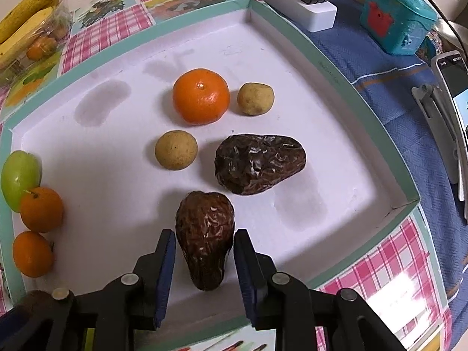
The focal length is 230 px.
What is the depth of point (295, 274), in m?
0.123
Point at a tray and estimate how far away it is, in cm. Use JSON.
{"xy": [94, 126], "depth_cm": 17.9}
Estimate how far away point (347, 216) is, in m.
0.129
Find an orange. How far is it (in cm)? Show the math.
Location: (200, 93)
Endpoints: (173, 103), (228, 89)
Size in the image = √((228 - 173)² + (103 - 89)²) = 57 px
Real size ≈ 3.7 cm
Distance = focal length · real size / size in the image = 230 · 3.7 / 57 = 14.9 cm
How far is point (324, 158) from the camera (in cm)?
14.3
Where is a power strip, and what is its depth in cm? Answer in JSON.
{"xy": [316, 17], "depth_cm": 17.8}
